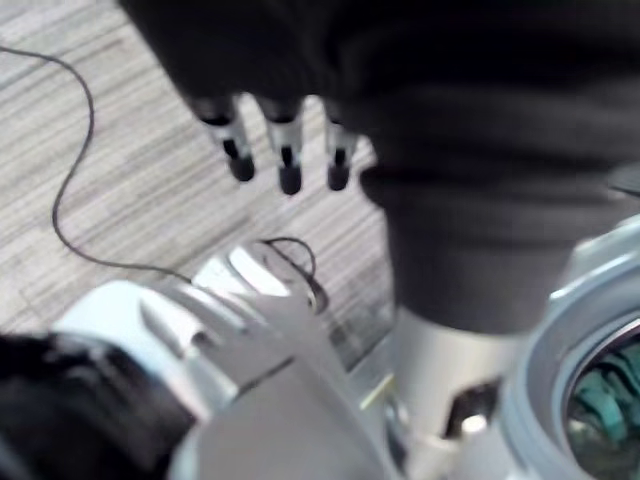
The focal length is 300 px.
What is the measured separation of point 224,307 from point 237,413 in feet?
0.131

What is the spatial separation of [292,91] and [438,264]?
5.9 cm

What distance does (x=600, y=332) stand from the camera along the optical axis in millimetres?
358

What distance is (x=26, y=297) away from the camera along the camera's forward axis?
1.633 ft

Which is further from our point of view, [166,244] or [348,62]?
[166,244]

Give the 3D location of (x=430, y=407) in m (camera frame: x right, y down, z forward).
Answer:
(0.024, 0.037, 0.071)

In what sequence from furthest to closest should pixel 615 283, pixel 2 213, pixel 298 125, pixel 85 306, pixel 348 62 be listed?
1. pixel 2 213
2. pixel 615 283
3. pixel 298 125
4. pixel 85 306
5. pixel 348 62

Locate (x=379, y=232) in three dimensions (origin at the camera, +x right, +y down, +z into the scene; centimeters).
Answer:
(10.8, -3.3, 64.6)

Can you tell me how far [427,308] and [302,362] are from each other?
71 mm

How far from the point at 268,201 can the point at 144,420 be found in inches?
22.26

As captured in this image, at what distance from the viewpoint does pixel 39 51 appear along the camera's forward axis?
54.1 cm

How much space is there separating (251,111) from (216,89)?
1.938 ft

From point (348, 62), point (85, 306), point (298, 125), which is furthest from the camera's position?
point (298, 125)

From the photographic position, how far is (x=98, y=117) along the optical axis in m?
0.555

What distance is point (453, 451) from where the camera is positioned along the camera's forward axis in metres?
0.075

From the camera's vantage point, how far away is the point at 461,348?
0.061m

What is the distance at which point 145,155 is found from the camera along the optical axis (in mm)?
568

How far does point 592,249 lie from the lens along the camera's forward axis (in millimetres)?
410

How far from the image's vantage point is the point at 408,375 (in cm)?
7.2

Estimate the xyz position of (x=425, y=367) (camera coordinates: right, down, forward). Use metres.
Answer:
(0.021, 0.027, 0.067)

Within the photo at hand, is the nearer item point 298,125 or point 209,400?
point 209,400

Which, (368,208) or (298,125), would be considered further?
(368,208)
